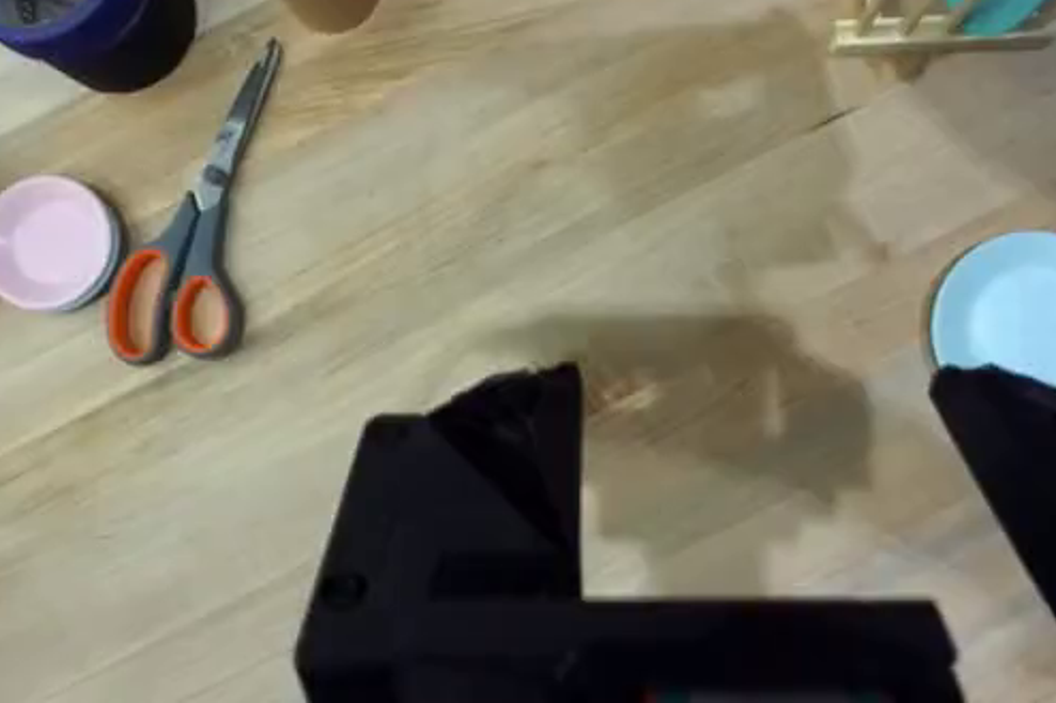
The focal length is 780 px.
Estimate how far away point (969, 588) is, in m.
0.432
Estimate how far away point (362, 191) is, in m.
0.469
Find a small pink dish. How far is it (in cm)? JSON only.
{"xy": [48, 225], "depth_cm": 46.5}
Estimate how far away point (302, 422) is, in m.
0.456
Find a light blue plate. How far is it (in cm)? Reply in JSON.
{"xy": [1037, 308], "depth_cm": 44.1}
